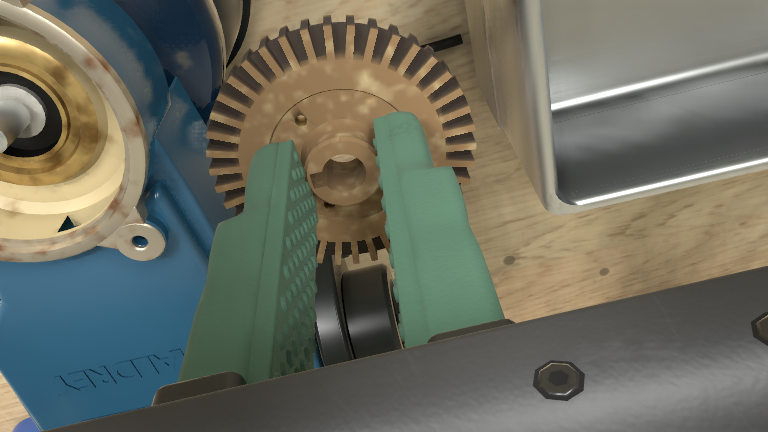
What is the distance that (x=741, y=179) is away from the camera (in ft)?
1.531

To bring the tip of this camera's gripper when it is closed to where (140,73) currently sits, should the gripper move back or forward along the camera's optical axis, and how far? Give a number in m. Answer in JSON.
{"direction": "forward", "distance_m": 0.041}

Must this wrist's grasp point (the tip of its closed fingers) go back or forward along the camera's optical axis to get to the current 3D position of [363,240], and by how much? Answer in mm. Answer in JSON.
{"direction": "forward", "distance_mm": 20}

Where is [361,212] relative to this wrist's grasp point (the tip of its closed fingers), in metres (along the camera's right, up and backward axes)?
(0.004, -0.012, -0.013)

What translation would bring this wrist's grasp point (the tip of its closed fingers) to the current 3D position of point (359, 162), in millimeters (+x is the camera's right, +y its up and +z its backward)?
(4, 1, -8)

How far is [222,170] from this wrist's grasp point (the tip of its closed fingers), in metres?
0.030

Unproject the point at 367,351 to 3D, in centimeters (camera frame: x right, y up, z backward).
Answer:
(-0.7, -5.5, -25.5)

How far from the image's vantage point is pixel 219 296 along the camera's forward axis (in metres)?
0.103

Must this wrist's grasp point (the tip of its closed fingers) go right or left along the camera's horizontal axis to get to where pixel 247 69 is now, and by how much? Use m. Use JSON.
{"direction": "left", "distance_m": 0.021}

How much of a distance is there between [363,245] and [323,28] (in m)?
0.062

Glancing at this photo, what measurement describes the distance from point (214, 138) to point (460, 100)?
2.35 inches

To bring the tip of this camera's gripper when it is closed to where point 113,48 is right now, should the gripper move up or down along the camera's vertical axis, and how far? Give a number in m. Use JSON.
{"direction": "up", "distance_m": 0.036}

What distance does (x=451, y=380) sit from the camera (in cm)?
6.2

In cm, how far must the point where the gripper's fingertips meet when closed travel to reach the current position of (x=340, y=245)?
2.7

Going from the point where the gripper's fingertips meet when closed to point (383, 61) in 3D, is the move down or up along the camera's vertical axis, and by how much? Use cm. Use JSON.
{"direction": "up", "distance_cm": 2.2}

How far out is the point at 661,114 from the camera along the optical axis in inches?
12.27

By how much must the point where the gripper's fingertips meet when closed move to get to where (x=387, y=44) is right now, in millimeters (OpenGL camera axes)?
(11, 26, 11)

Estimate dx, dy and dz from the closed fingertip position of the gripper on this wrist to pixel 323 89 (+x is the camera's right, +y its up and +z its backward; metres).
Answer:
(-0.004, 0.016, 0.008)

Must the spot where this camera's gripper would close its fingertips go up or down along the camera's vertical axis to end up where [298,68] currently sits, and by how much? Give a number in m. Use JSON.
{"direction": "up", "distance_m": 0.020}

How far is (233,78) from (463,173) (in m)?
0.062
